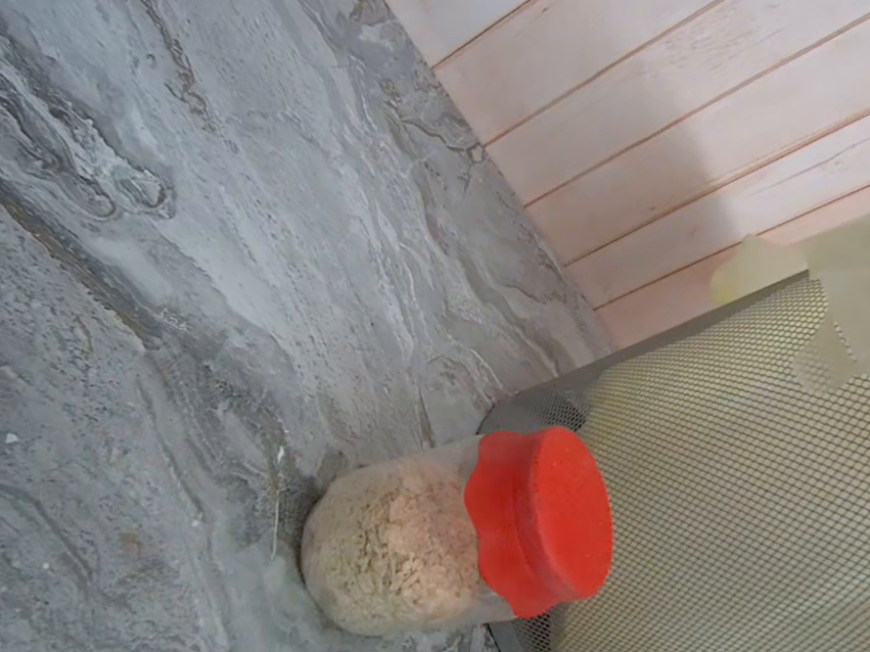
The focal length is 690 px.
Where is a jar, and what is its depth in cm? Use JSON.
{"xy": [458, 536], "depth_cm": 26.7}
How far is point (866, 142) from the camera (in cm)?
59.5
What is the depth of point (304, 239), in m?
0.367
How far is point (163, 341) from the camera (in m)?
0.283
